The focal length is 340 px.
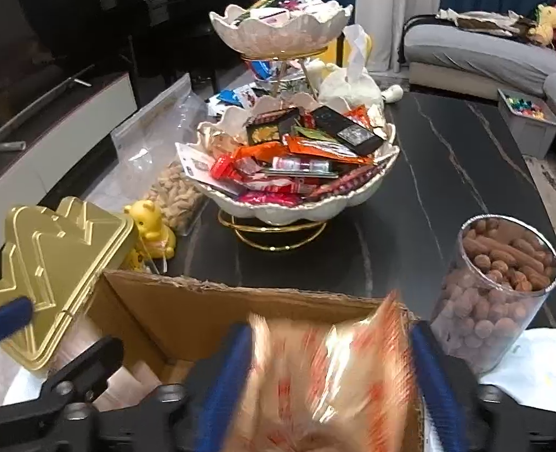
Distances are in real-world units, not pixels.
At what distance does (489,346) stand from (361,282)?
17.9cm

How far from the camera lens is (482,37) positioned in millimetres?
1316

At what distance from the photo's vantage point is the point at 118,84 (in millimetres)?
1363

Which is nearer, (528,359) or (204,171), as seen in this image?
(528,359)

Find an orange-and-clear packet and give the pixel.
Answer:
(330, 374)

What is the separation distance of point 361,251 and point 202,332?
9.62 inches

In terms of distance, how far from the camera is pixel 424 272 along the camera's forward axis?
39.3 cm

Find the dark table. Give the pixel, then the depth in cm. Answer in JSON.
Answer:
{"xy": [445, 165], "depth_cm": 55.5}

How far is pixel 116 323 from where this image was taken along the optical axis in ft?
0.845

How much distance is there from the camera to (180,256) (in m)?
0.463

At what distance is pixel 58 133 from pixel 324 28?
3.927ft

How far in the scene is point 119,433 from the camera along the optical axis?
0.070m

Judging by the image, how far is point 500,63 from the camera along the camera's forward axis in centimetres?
124.1

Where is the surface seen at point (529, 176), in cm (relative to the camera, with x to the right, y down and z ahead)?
(47.9, -10.2, 51.6)

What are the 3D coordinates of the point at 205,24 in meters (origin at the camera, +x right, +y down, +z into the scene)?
(-0.455, -1.150, 1.674)

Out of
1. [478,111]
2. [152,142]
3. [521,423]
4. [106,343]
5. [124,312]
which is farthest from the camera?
[478,111]

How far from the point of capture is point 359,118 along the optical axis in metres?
0.457

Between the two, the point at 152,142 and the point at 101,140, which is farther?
the point at 101,140

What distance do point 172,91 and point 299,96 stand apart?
8.14 inches
